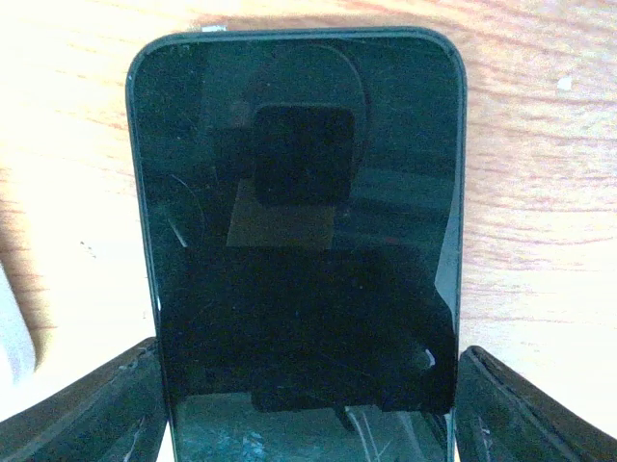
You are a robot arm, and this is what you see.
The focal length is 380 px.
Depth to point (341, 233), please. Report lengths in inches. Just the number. 3.3
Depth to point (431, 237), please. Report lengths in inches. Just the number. 3.4
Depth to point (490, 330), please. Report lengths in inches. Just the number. 4.2
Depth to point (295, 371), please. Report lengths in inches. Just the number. 3.5
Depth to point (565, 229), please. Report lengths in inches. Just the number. 4.0
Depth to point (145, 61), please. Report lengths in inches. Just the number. 3.0
